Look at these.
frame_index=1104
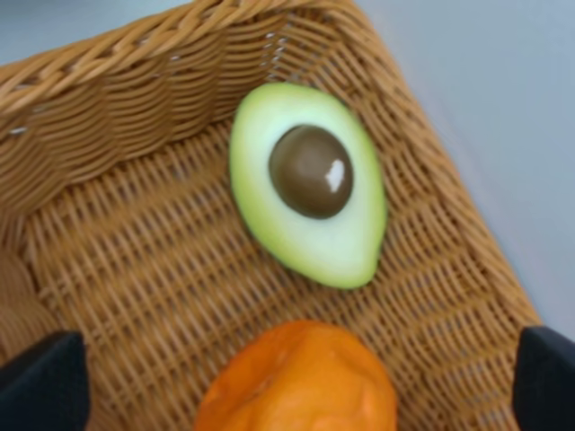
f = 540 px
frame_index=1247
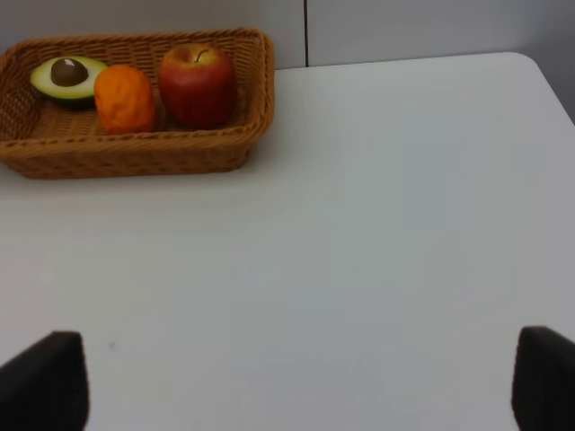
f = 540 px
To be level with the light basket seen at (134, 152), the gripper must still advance 391mm.
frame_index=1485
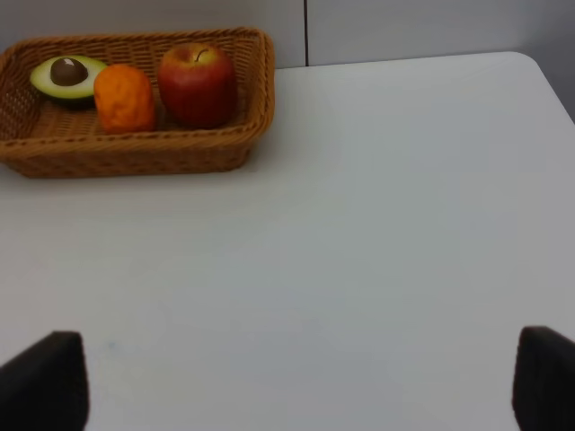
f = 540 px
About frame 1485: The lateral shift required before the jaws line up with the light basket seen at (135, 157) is 147mm to the left.
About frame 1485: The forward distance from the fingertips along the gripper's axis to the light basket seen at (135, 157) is 403mm.
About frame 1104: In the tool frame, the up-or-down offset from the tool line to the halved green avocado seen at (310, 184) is 10mm up.
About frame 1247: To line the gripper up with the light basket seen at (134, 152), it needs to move 144mm to the left.
